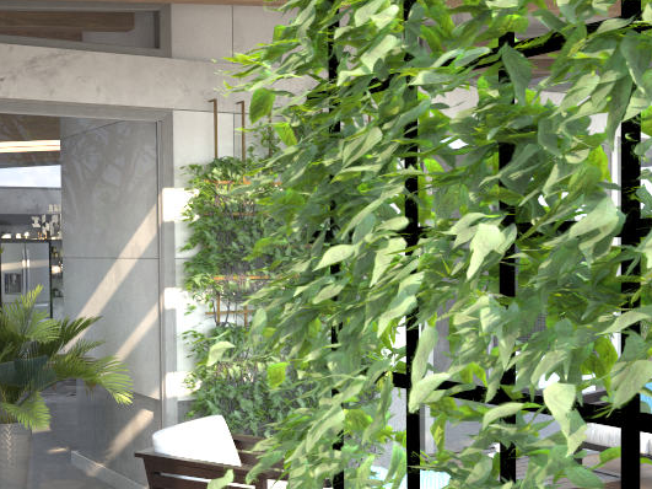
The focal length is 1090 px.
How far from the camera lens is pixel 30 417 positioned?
6.66m

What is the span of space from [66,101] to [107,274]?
3.61 ft

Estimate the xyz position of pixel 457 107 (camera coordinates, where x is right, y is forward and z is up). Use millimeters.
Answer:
(996, 8290, 1035)

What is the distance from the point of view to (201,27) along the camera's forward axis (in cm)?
726

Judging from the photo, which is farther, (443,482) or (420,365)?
(443,482)

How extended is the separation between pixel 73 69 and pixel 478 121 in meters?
5.76

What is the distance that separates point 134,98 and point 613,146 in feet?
19.9

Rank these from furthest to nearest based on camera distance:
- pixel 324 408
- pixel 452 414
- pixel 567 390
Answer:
pixel 324 408 → pixel 452 414 → pixel 567 390

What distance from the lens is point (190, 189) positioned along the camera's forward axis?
277 inches

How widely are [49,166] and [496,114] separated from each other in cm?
579

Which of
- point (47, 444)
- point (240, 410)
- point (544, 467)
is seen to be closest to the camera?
point (544, 467)

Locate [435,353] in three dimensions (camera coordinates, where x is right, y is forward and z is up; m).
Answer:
(0.83, 8.24, -0.83)

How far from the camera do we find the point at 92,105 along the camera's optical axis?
6.85m

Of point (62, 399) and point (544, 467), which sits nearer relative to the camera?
point (544, 467)

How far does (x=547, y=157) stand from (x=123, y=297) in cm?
595

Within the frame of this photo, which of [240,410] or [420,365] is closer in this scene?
[420,365]

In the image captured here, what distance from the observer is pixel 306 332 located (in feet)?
5.46

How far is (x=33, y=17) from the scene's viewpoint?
671cm

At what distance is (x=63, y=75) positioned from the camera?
6743 millimetres

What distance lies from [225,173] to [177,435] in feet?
6.04

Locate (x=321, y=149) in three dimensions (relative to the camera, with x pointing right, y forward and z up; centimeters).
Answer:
(-1, 166, 14)

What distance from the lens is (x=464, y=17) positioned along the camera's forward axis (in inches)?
330

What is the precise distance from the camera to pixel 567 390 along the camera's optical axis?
1.04 meters
